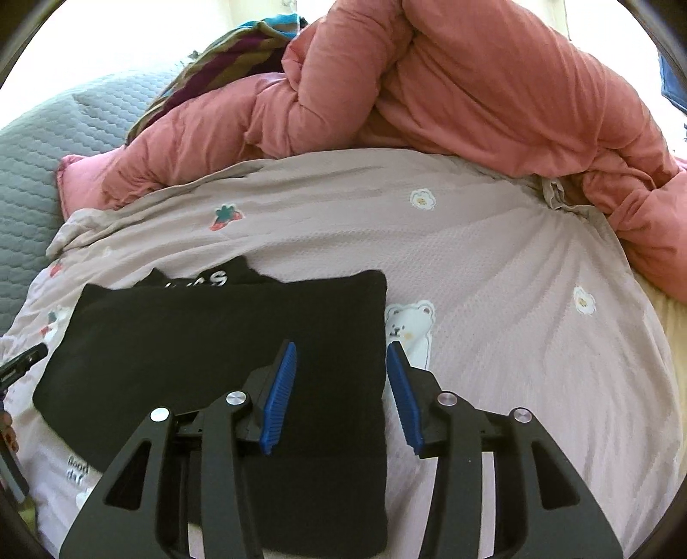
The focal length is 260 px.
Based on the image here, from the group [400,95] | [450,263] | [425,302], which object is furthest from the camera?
[400,95]

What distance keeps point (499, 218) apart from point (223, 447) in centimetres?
34.8

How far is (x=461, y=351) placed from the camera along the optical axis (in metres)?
0.185

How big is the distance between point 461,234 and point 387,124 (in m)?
0.274

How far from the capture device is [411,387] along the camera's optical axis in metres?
0.083

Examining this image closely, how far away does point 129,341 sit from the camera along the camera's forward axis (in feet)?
0.672

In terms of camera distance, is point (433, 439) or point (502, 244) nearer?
point (433, 439)

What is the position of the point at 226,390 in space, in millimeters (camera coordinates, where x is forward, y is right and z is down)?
(165, -82, 77)

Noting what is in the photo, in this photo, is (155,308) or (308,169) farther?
(308,169)

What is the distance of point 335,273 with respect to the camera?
260 mm

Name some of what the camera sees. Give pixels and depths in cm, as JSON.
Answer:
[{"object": "bunched coral duvet", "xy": [472, 86], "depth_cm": 24.8}]

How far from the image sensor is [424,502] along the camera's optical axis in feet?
0.364

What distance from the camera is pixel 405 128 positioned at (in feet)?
1.265

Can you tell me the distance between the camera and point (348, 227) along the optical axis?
299mm

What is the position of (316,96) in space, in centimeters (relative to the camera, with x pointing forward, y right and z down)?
(32.4, -3.7, -27.9)

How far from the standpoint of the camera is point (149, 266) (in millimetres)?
303

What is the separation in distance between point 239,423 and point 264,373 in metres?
0.027

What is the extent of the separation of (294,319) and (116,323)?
0.222 meters
